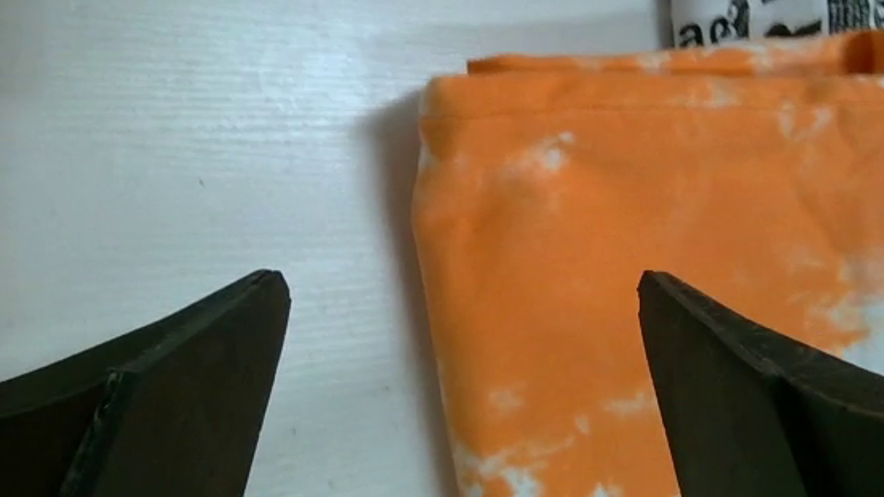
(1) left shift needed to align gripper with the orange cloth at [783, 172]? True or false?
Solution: false
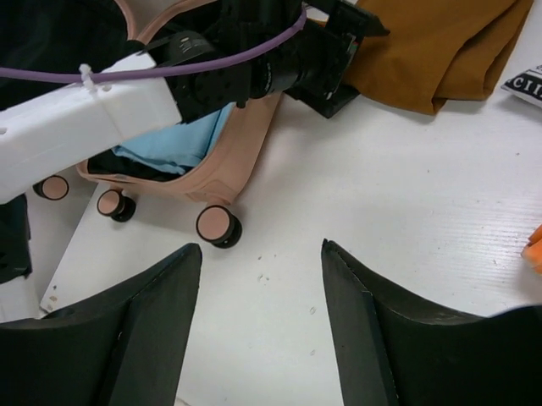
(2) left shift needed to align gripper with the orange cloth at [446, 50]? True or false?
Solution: false
